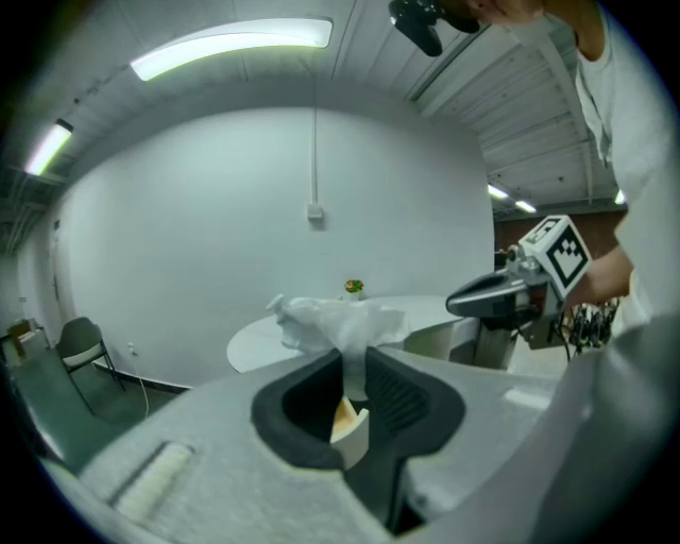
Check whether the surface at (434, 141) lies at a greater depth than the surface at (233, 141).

Yes

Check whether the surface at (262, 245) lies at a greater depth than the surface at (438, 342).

Yes

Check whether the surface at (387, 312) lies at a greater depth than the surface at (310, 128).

No

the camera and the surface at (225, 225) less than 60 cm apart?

No

